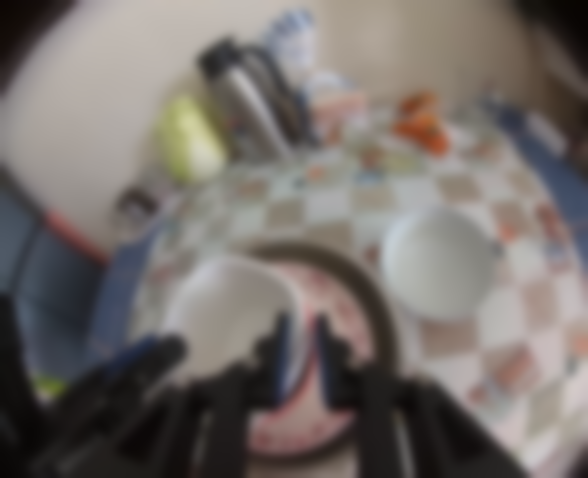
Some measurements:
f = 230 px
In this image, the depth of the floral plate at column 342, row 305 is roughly 0.189 m.
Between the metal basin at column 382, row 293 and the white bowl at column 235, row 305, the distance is 0.114 m.
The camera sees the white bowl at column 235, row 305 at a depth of 0.160 m.
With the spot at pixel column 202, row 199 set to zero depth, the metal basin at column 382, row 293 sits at -0.292 m.
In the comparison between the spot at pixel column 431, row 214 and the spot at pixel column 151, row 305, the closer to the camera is the spot at pixel column 431, row 214.
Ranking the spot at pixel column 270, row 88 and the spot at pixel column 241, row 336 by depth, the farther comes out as the spot at pixel column 270, row 88.
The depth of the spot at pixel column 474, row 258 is 0.171 m.
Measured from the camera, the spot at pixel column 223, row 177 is 0.479 m away.
